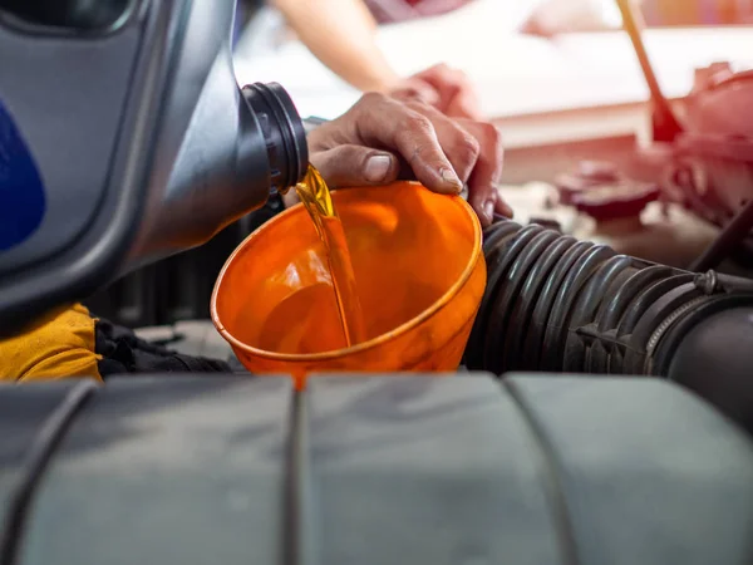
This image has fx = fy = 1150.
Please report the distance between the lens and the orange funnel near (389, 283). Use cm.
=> about 65.7 centimeters
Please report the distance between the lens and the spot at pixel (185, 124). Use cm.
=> about 46.9 centimeters
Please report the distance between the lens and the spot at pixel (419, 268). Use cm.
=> about 64.4 centimeters
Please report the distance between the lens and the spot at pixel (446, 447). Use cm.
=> about 39.7 centimeters
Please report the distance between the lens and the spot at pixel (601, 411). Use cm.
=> about 41.2 centimeters
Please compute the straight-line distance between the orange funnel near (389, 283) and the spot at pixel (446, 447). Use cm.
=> about 26.7 centimeters
